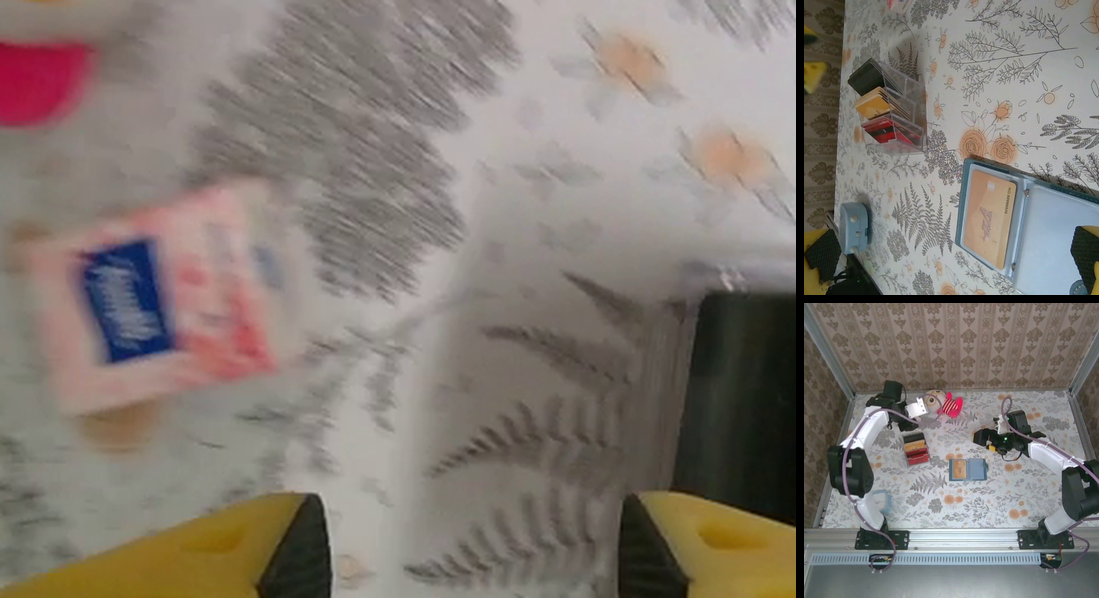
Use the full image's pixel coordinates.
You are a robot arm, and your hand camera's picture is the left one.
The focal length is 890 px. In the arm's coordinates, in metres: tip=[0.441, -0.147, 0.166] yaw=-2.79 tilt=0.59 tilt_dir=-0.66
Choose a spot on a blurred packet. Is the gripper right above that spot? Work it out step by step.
Blurred packet: pixel (153, 318)
Where the gripper would land: (659, 362)
Gap right in the image ~ -0.132 m
Gap up in the image ~ 0.012 m
Image right, in the arm's axes = (cos(yaw), sin(yaw)) = (cos(-2.79), sin(-2.79)) = (-0.939, -0.344)
Image up, in the arm's axes = (-sin(yaw), cos(yaw)) = (0.344, -0.939)
Move = gap right * image right + gap up * image up = -0.132 * (-0.939, -0.344) + 0.012 * (0.344, -0.939) = (0.128, 0.034) m
New position = tip + move = (0.441, -0.147) + (0.128, 0.034) = (0.569, -0.113) m
Distance to move = sqrt(0.128**2 + 0.034**2) = 0.132 m
Lined up (within 0.02 m)? 0.132 >= 0.02, so no
